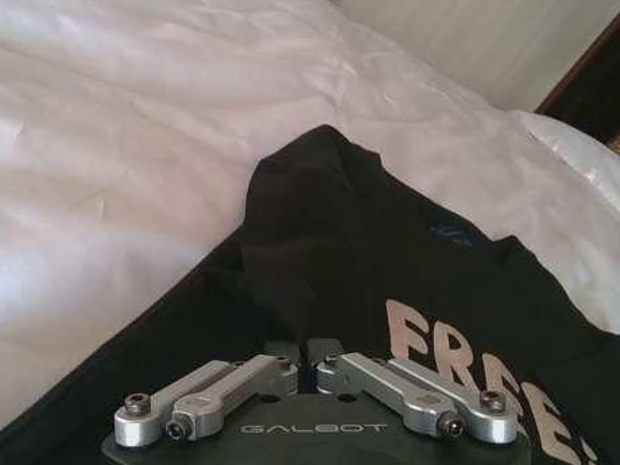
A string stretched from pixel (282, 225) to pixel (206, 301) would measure 8 cm.
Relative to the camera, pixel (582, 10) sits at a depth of 327 cm.
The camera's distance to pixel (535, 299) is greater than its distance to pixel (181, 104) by 8 cm.
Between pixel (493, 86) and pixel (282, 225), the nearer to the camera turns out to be pixel (282, 225).
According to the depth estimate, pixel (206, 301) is 24 cm from the camera.
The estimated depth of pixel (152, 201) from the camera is 26 cm.
